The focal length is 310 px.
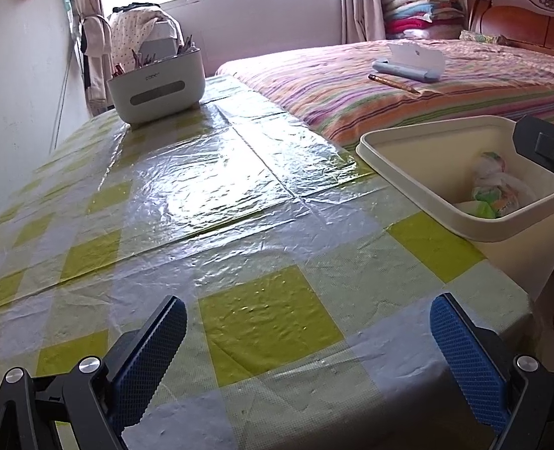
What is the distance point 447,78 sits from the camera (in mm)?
488

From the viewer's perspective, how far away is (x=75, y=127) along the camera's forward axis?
48.56 inches

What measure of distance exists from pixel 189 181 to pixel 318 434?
0.248 metres

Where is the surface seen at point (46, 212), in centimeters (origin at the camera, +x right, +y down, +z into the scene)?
(-29.5, -1.3, 31.5)

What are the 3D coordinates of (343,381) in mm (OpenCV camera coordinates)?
(24, 60, 107)

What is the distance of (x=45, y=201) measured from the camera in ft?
1.160

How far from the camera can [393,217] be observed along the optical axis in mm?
185

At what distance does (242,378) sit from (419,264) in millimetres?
103

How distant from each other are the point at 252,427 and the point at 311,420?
0.022 m

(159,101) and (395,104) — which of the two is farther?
(159,101)

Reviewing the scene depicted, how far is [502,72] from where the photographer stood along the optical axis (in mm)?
553

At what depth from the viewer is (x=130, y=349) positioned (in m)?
0.076

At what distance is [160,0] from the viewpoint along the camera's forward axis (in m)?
2.045

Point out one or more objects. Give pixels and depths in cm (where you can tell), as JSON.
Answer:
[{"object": "white caddy", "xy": [157, 92], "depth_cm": 53.3}, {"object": "bin", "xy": [406, 167]}, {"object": "glossy yellow-checked cloth", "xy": [255, 198], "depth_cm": 23.6}]

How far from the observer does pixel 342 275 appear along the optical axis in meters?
0.154

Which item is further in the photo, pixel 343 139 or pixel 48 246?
pixel 343 139

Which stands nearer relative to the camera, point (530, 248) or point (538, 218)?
point (538, 218)
